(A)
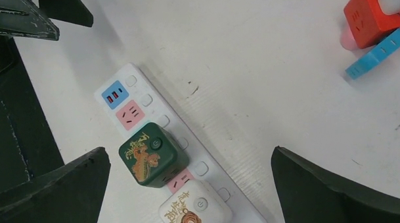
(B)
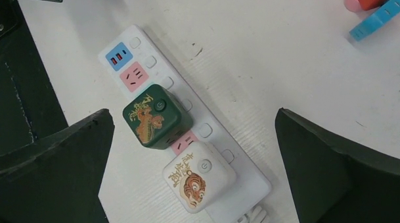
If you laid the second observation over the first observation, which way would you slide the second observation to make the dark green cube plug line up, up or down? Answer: down
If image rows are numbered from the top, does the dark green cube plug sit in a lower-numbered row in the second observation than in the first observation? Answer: yes
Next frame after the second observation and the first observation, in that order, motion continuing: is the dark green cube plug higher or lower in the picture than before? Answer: lower
